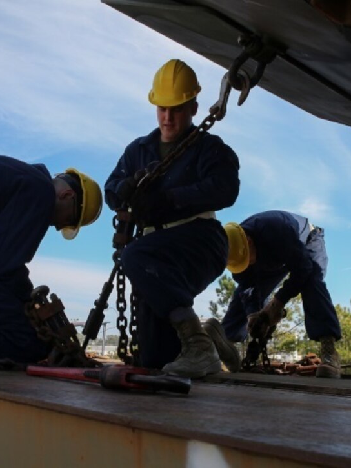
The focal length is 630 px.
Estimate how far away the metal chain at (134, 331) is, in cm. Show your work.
Opposite edges: (132, 289), (135, 365)
Real size ≈ 36.9 cm
Apparent size = √((135 − 132)² + (365 − 289)²) = 76 px
Distance from the camera = focal length × real size / apparent size = 630 × 36.9 / 76 = 305.9 cm
